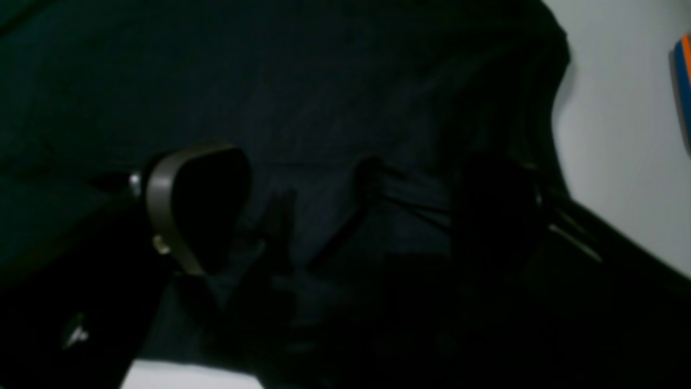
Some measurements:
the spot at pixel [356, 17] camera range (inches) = 8.8
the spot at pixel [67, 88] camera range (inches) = 7.9
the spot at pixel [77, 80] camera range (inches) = 7.9
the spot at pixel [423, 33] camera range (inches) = 8.7
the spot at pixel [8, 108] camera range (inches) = 7.7
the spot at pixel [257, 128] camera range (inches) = 7.8
